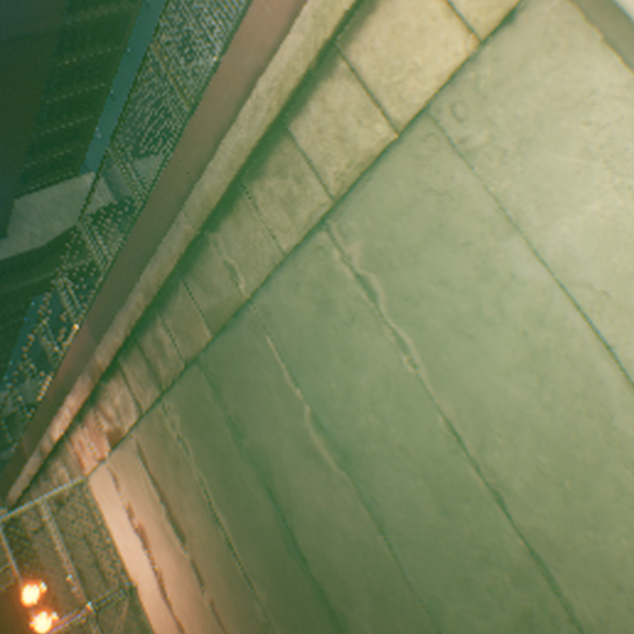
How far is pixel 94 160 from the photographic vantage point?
3123 cm

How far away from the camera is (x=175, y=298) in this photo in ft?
37.1

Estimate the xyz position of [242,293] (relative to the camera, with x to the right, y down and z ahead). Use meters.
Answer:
(-0.98, -0.33, 9.88)

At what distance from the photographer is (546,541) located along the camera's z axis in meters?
7.59

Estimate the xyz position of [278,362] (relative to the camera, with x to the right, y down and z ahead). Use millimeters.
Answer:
(-527, 494, 9831)

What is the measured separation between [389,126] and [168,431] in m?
7.92

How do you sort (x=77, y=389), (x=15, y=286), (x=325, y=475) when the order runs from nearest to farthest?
(x=325, y=475) → (x=77, y=389) → (x=15, y=286)

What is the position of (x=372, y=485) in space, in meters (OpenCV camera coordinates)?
(0.51, 1.75, 9.30)

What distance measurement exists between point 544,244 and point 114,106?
2495cm

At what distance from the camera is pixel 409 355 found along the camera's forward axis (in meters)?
8.00

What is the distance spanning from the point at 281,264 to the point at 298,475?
9.59 feet

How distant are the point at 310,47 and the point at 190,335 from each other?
5.41m

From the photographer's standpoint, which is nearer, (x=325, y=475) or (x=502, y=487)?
(x=502, y=487)

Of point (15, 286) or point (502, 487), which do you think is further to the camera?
point (15, 286)

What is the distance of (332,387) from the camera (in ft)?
30.2

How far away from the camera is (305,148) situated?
791 cm

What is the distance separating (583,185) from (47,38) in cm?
1490

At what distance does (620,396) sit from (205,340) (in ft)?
19.6

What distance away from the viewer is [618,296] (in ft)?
20.0

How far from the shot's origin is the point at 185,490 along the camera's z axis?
13566mm

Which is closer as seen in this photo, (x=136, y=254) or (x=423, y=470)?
(x=423, y=470)

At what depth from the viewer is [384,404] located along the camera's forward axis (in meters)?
8.58

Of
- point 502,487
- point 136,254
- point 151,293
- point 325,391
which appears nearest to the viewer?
point 502,487
